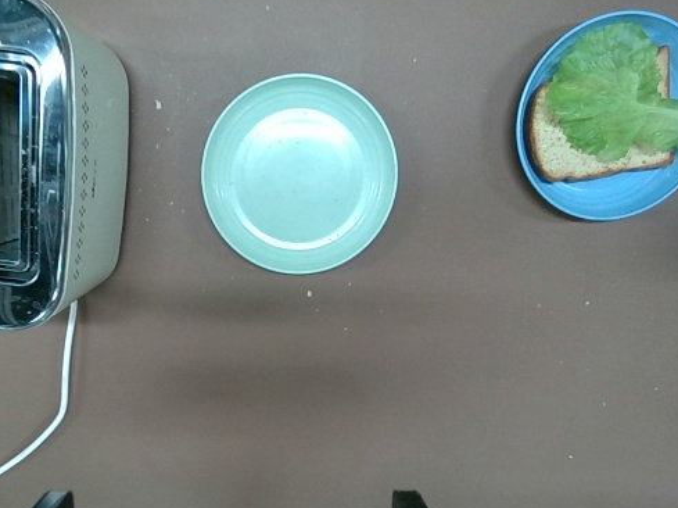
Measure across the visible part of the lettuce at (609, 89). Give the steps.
Real size ≈ 13.3 cm
Edges: (574, 43), (656, 149)
Size in pixels = √((656 - 574)² + (149 - 43)²) = 134 px
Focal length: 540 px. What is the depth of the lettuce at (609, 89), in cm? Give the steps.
Distance from the camera = focal length · real size / size in pixels = 540 · 13.3 / 134 = 53.6 cm
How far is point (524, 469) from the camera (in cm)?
65.1
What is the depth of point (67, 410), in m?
0.63
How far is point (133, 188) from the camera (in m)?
0.57
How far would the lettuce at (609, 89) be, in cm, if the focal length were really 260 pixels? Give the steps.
Distance from the camera = focal length · real size / size in pixels = 260 · 13.3 / 134 = 25.8 cm
